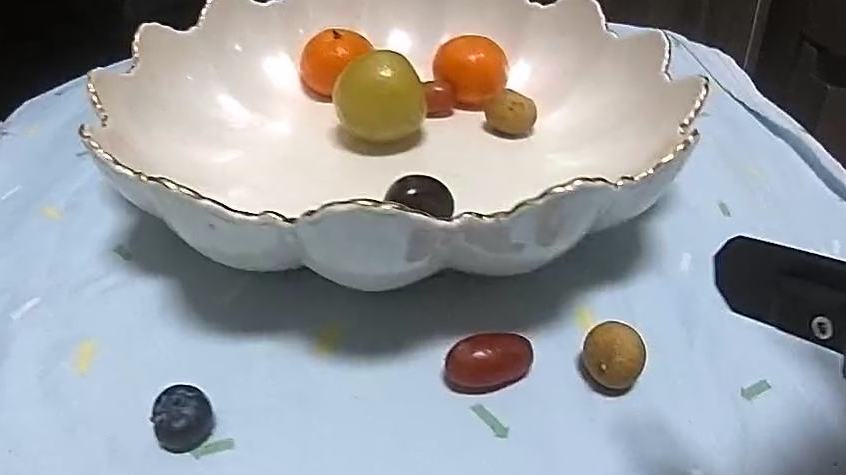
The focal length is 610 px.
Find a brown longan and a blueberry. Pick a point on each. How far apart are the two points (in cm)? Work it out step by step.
Brown longan: at (614, 356), depth ≈ 19.2 cm
Blueberry: at (182, 416), depth ≈ 18.6 cm
Difference across the image ≈ 14.2 cm
Depth difference = 19.2 - 18.6 = 0.6 cm
Straight-line distance = sqrt(difference across the image^2 + depth difference^2) = sqrt(14.2^2 + 0.6^2) = 14.2 cm
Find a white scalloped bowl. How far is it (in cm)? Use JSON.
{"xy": [232, 121], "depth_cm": 32.2}
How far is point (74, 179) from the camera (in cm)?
30.8
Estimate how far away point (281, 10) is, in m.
0.35
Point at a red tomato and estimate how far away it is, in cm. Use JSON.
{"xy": [489, 361], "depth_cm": 19.9}
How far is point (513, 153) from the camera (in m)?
0.30
